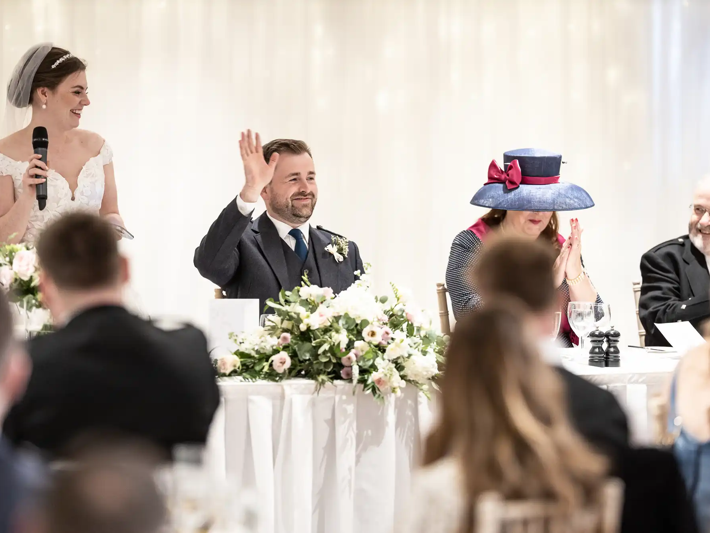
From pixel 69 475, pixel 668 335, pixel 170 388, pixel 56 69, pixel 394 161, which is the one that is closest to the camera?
pixel 69 475

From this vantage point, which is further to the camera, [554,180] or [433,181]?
[433,181]

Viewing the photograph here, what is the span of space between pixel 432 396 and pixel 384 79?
6.44m

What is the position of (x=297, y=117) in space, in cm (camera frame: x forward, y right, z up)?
(1227, -40, 103)

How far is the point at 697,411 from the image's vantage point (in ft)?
13.5

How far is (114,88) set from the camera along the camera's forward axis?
11829 millimetres

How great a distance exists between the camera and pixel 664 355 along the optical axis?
7.28m

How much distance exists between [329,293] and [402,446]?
23.7 inches

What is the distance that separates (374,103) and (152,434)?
869cm

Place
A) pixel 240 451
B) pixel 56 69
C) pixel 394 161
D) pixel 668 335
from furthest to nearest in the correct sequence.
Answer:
pixel 394 161 > pixel 56 69 > pixel 668 335 > pixel 240 451

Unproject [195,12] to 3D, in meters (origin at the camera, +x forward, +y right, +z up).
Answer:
(12.00, -1.08, 1.72)

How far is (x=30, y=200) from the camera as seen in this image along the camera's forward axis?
782 centimetres

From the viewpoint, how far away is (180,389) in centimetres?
397

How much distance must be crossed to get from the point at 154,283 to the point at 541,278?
8.50 metres

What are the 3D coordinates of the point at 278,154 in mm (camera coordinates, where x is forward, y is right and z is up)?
(8379, -364, 532)

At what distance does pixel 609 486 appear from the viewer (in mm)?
2871

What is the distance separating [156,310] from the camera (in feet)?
39.2

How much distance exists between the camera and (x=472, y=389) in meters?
2.89

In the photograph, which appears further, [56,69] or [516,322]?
[56,69]

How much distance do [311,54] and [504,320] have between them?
9514mm

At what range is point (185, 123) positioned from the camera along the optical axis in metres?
12.0

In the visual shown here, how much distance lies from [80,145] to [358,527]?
356 centimetres

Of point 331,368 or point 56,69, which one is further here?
point 56,69
